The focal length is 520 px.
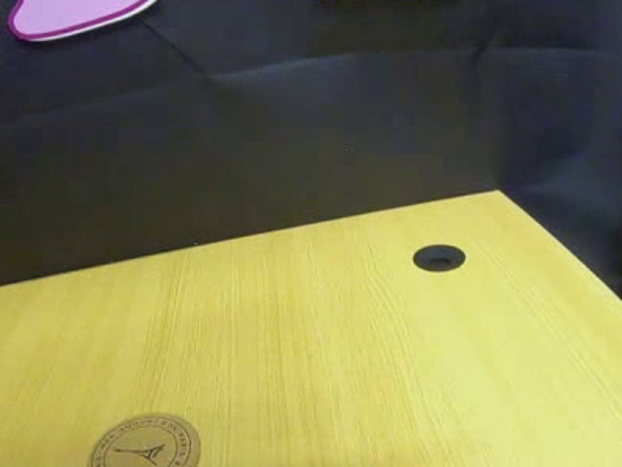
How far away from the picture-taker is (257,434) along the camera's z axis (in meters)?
0.325

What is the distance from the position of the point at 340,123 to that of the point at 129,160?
9.30 inches

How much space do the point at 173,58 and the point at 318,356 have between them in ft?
1.148

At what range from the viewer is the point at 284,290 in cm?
49.4

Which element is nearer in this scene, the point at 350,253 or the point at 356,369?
the point at 356,369

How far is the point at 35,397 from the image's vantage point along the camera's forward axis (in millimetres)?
379

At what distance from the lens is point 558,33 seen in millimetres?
497

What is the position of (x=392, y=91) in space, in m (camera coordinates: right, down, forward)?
(0.092, -0.173, 0.524)

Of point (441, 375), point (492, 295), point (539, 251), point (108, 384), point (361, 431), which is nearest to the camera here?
point (361, 431)

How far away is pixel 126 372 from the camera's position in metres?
0.405

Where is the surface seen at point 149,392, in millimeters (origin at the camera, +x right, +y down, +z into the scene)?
(-129, 147, 378)

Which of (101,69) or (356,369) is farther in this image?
(101,69)

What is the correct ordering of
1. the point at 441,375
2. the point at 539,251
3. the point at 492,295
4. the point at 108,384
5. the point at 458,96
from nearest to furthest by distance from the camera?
the point at 441,375 → the point at 108,384 → the point at 492,295 → the point at 539,251 → the point at 458,96

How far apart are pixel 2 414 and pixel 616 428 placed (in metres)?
0.492

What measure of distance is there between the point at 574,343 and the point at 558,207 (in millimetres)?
323

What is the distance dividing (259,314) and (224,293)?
0.060m

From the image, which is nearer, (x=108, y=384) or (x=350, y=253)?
(x=108, y=384)

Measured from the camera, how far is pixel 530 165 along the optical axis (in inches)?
23.54

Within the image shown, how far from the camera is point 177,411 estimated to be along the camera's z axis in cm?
35.4

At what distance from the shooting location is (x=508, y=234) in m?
0.526

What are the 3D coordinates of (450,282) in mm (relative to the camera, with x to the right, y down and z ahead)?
(133, 50, 463)

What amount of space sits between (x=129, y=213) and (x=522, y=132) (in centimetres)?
48.8

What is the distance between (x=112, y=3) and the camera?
1.373 ft
